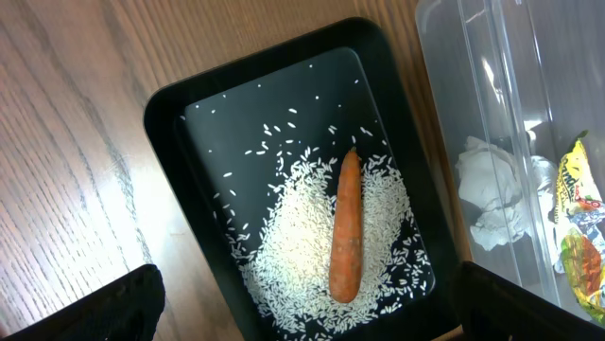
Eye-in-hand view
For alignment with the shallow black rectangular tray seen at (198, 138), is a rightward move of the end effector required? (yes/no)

No.

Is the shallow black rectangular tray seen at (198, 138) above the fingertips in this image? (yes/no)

Yes.

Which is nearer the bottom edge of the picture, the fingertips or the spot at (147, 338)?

The spot at (147, 338).

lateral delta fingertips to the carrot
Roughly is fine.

4 centimeters right.

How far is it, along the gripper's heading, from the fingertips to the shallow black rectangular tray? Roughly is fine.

17 centimeters.

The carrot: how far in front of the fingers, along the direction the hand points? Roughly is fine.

13 centimeters.

